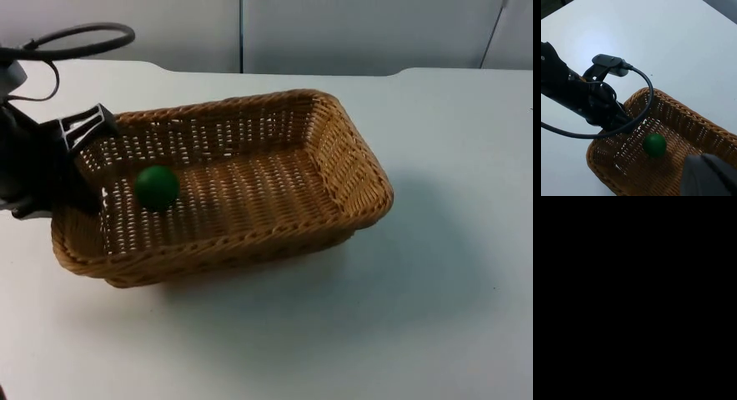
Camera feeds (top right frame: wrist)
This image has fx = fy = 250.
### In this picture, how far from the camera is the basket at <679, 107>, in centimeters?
about 47.3 centimeters

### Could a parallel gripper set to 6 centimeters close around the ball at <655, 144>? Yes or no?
yes

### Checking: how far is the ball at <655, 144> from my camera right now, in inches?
about 19.0 inches

